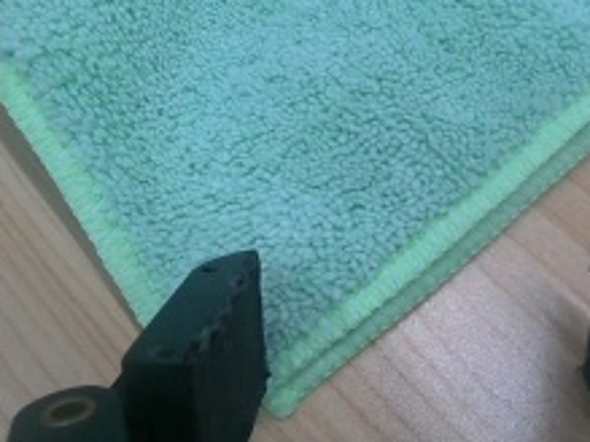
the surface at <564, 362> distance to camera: 10.0 cm.
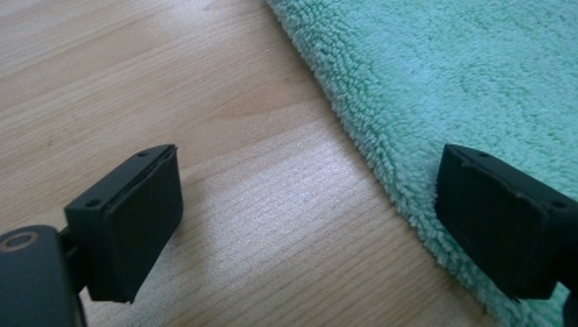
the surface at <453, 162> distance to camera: 8.2 cm.
